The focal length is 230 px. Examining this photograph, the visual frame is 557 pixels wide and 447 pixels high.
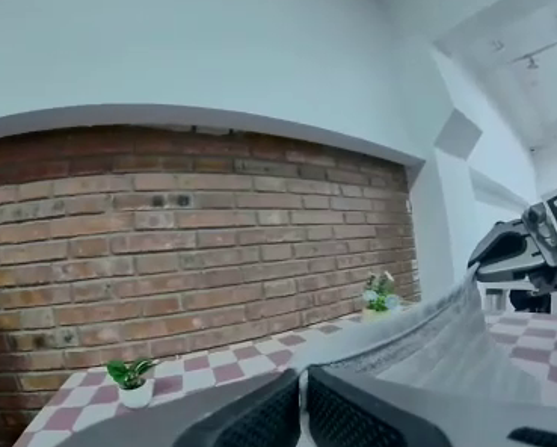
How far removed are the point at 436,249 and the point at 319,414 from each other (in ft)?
3.815

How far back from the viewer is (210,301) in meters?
0.633

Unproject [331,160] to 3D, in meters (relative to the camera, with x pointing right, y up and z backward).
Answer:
(0.217, 0.265, -0.929)

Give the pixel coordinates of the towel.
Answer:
(455,346)

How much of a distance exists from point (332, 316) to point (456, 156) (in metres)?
1.148

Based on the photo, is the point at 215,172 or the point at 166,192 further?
the point at 215,172

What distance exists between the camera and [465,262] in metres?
0.922

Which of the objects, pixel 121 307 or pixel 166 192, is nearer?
pixel 121 307

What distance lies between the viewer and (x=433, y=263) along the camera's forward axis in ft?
3.182

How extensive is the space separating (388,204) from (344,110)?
0.488 metres

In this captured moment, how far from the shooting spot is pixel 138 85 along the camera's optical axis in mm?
533

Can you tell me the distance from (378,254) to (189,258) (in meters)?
0.763

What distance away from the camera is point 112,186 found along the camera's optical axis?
0.587 m

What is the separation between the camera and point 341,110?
81.6 centimetres

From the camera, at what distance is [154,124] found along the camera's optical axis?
0.667 meters

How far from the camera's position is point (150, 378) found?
42.3 centimetres

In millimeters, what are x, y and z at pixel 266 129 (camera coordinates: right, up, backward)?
(-42, 311, -734)
